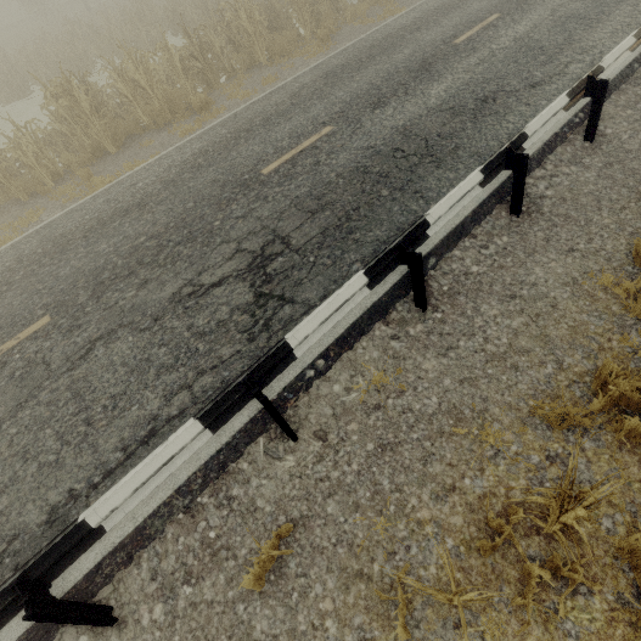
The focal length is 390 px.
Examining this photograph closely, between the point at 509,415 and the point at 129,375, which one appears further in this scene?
the point at 129,375

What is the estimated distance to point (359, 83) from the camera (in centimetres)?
862

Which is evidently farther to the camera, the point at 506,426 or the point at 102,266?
the point at 102,266

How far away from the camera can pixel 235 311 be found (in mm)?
5009

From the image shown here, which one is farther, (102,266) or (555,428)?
(102,266)

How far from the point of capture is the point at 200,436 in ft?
11.3

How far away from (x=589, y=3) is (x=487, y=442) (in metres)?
10.7

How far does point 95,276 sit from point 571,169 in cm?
733

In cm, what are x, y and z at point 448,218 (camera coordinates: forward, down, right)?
(440, -119, 149)

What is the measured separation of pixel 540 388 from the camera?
357cm

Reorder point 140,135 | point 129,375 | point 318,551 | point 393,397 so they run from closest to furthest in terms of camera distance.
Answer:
point 318,551
point 393,397
point 129,375
point 140,135

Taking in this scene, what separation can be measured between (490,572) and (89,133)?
41.6ft

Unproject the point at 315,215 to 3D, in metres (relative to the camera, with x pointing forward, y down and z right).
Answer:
(5.84, -1.59, -0.06)

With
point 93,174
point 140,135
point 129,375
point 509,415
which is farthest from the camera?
point 140,135

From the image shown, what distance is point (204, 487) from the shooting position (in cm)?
383

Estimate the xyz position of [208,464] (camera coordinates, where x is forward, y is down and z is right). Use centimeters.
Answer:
(389, 139, -108)

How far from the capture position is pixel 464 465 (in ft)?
11.0

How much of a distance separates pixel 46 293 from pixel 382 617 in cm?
644

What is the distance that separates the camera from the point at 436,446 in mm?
3511

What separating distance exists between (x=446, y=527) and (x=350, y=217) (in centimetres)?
408

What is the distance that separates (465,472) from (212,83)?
13155 millimetres

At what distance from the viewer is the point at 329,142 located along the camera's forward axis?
7.15 m

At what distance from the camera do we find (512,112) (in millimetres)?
6309
